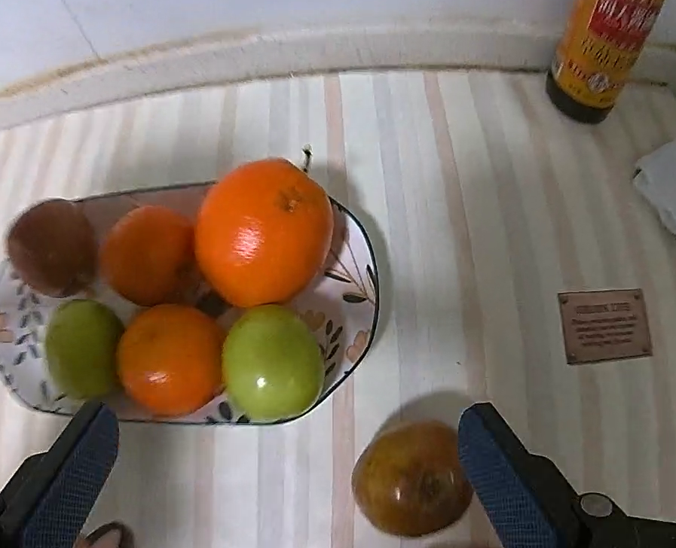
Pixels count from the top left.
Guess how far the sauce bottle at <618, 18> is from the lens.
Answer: 236 mm
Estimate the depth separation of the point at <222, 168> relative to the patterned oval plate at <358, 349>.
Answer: 81 mm
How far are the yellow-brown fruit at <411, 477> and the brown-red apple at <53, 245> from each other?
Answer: 245 mm
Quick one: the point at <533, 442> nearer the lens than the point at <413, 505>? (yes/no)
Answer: no
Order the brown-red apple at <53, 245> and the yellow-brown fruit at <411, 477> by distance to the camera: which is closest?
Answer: the yellow-brown fruit
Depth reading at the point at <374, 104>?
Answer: 350 mm
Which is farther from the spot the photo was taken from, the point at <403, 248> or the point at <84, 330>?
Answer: the point at <403, 248>
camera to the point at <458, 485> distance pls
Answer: 200 mm
